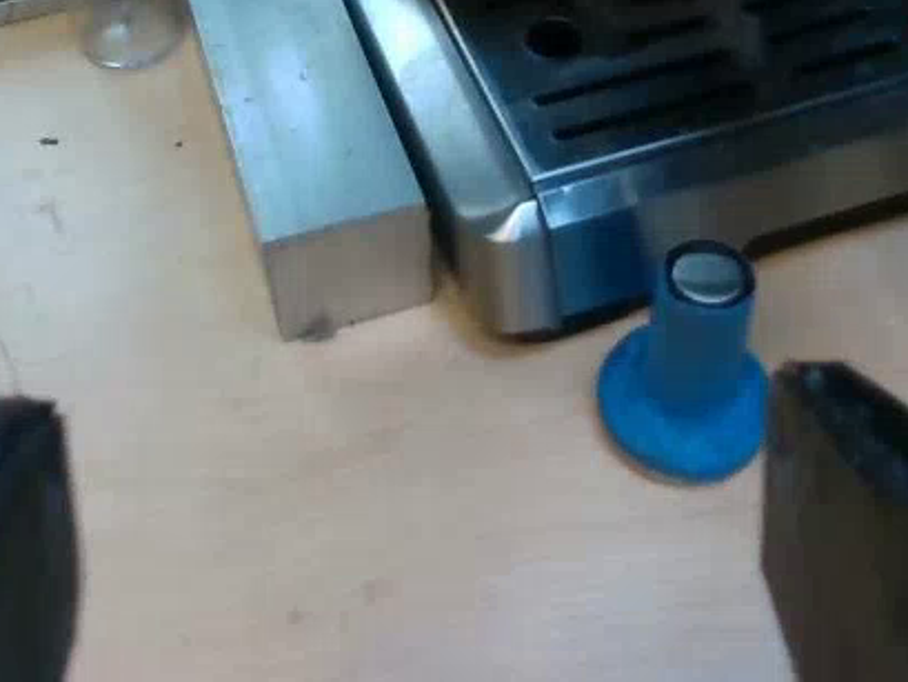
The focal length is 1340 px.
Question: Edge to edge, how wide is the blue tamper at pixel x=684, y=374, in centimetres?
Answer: 4.6 centimetres

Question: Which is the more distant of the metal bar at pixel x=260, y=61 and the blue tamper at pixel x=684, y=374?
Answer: The metal bar

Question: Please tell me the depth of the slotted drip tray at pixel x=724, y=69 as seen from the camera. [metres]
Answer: 0.419 metres

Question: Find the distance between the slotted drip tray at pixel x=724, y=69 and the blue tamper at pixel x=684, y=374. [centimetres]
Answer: 10.4 centimetres

